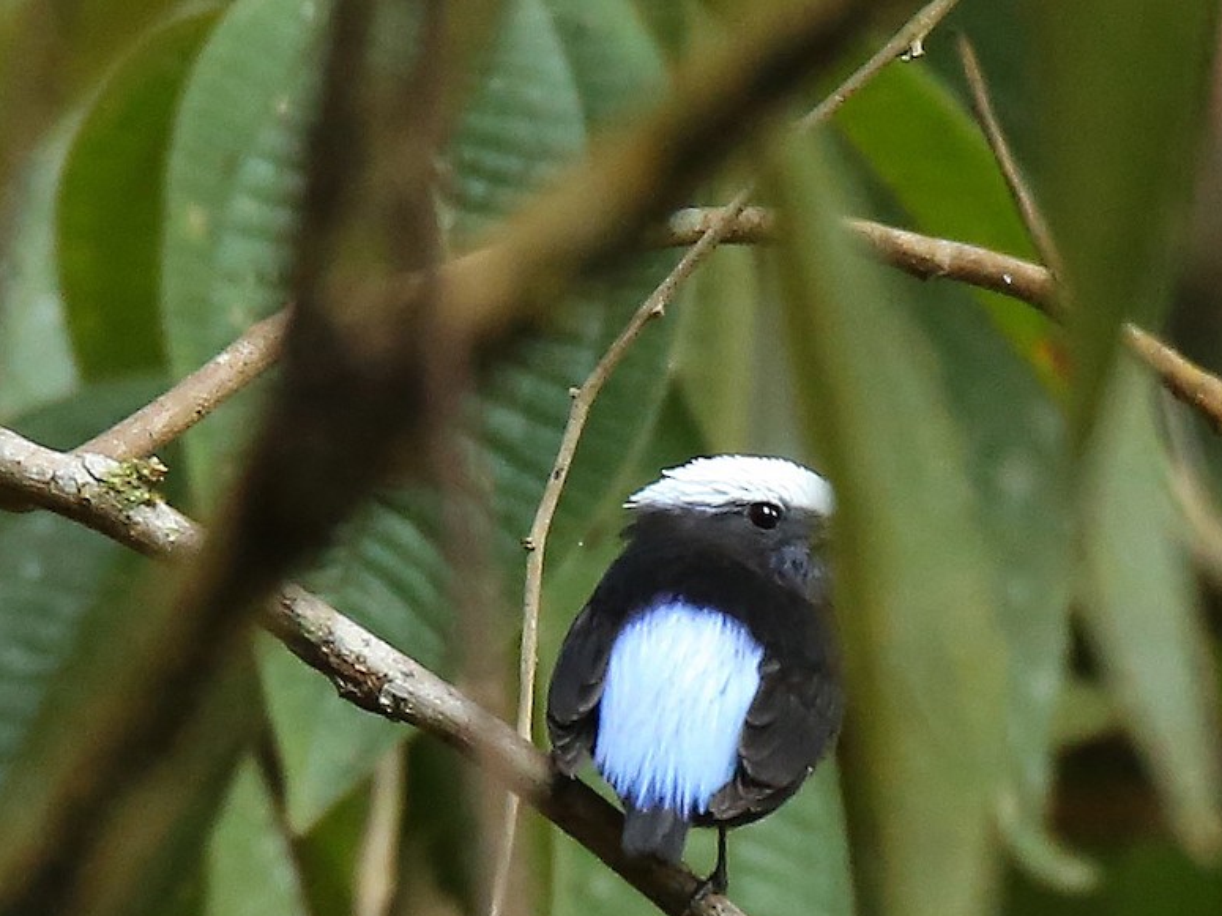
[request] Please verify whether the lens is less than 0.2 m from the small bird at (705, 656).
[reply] No.
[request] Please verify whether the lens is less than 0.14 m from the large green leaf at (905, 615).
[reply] No.
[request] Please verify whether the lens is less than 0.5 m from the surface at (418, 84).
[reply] Yes.
